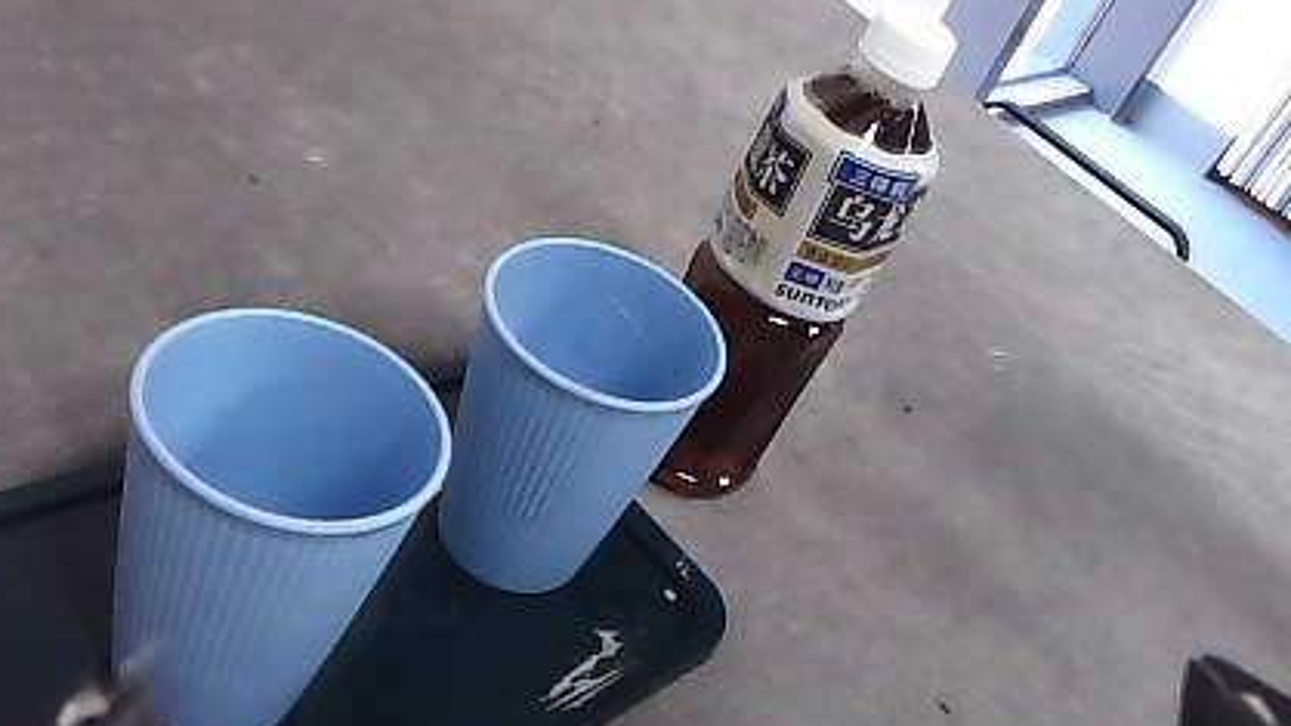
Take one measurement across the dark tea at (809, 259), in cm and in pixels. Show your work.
Physical span ≈ 6.2 cm
Edges: (721, 213), (866, 289)
Span in pixels = sqrt((866 - 721)^2 + (289 - 213)^2) = 164 px
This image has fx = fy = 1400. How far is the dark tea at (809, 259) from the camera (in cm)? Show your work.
Depth = focal length * physical span / span in pixels = 1400 * 6.2 / 164 = 52.9 cm
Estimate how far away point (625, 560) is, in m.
0.541
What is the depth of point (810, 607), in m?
0.568
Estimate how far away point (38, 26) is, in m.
0.655
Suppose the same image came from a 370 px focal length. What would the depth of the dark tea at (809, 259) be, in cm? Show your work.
Depth = focal length * physical span / span in pixels = 370 * 6.2 / 164 = 14.0 cm
